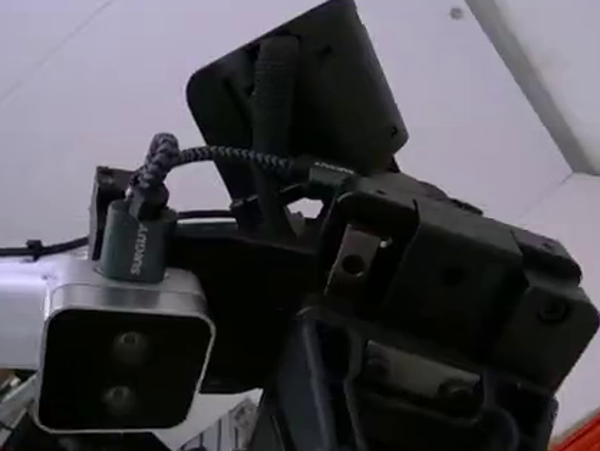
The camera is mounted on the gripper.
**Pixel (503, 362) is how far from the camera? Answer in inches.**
~5.4 inches

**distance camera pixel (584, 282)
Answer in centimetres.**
~65.3 centimetres

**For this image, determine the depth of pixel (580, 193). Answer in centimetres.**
~82.3 centimetres

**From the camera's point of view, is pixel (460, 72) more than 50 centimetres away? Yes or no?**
Yes

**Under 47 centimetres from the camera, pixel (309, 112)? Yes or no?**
Yes

